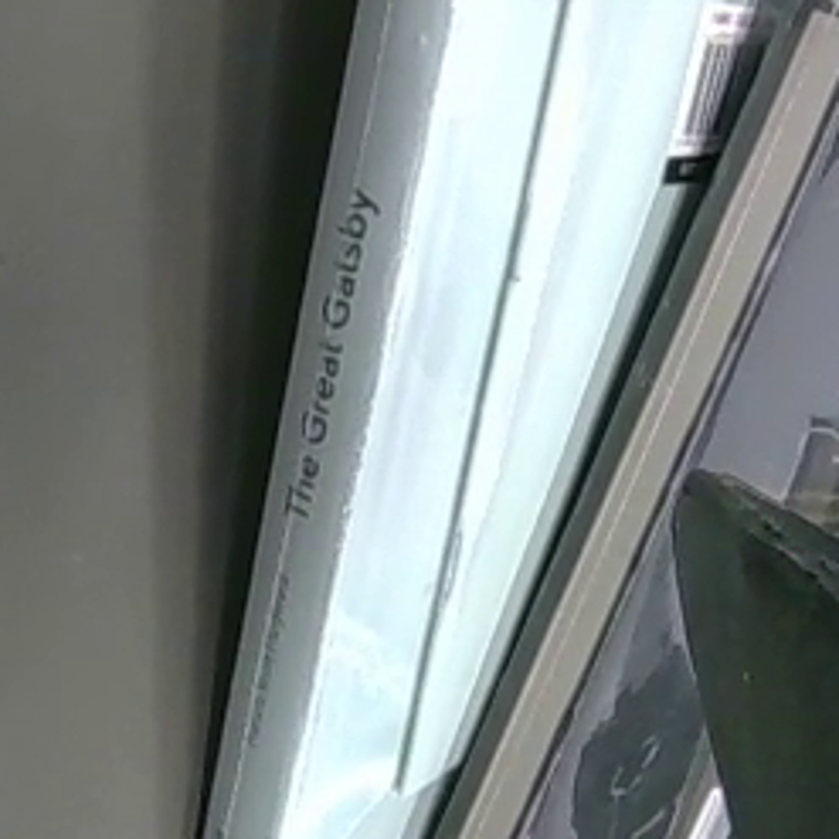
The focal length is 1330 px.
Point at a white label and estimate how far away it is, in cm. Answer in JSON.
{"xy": [721, 35], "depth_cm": 23.9}
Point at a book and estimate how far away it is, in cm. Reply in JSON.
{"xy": [789, 375], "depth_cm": 26.4}
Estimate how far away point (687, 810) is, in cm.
32.1
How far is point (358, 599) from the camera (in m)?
0.22
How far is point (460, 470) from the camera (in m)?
0.23
